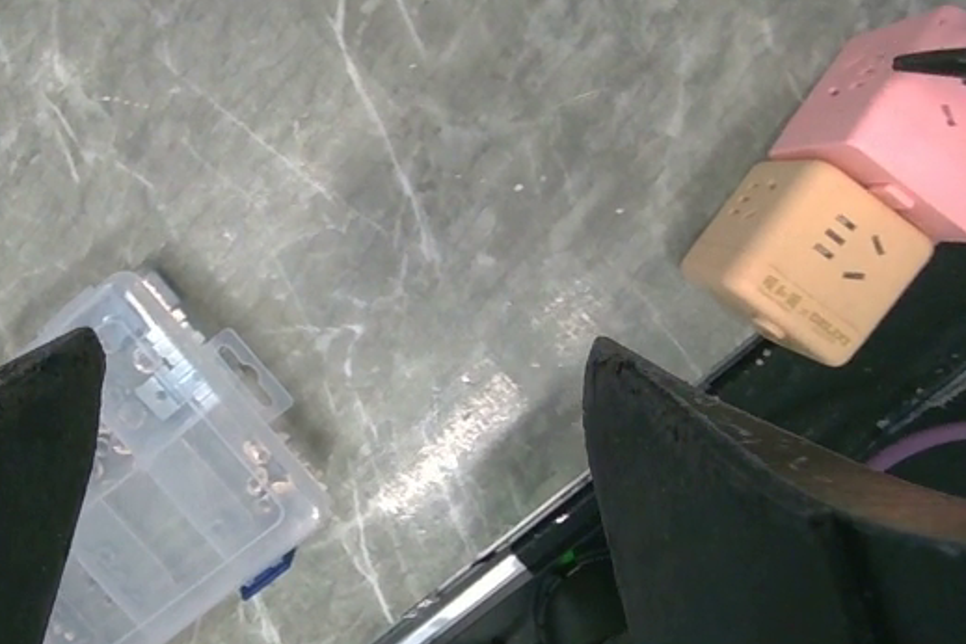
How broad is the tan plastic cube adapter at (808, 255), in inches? 2.7 in.
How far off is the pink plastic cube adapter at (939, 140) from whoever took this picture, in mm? 270 mm.
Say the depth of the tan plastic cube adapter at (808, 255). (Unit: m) 0.284 m.
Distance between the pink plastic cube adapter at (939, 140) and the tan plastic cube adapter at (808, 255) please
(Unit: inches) 2.2 in.
